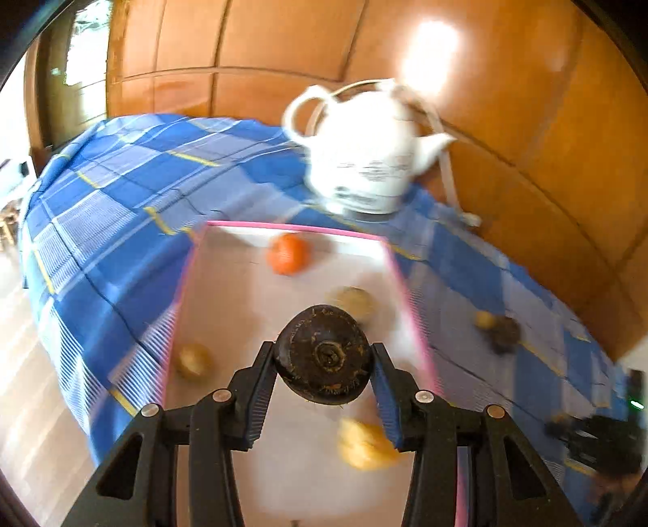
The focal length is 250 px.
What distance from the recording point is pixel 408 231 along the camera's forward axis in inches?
13.64

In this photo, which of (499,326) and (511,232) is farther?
(511,232)

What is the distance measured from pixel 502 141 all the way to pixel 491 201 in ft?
0.41

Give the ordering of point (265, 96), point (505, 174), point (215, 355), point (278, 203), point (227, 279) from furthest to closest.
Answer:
point (265, 96)
point (505, 174)
point (278, 203)
point (227, 279)
point (215, 355)

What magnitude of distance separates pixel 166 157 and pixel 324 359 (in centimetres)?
47.2

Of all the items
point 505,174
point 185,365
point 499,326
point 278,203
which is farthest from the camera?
point 505,174

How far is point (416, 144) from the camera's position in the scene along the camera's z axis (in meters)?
0.28

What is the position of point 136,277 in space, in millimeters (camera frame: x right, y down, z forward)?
(-160, -5, 171)

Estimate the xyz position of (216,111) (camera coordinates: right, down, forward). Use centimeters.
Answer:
(-30.0, -48.5, 53.4)

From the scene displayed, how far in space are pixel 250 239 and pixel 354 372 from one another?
18.8 centimetres

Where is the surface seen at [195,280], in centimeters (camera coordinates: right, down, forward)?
(-10.7, -0.2, 19.1)

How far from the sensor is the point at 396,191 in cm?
31.0

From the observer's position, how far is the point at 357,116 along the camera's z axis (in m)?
0.25

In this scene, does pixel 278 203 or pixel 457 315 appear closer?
pixel 457 315

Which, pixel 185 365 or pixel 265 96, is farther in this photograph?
pixel 265 96

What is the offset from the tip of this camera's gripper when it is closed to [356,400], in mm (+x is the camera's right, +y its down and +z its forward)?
(26, 54, 41)

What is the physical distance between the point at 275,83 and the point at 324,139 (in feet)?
1.07

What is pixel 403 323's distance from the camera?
0.21 metres

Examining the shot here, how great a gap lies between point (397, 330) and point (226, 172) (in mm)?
307

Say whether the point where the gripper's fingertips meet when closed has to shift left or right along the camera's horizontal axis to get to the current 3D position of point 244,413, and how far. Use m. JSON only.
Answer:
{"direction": "left", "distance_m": 0.023}

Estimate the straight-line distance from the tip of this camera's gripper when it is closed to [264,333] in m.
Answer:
0.08

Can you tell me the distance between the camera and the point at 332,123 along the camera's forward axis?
0.890ft

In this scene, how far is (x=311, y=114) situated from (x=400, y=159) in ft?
1.03

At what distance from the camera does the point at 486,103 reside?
0.911 ft

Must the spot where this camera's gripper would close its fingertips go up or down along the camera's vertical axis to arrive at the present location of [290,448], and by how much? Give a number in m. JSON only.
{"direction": "down", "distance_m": 0.076}

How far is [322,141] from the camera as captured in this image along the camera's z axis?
28.7cm

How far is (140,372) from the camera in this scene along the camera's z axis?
0.14 meters
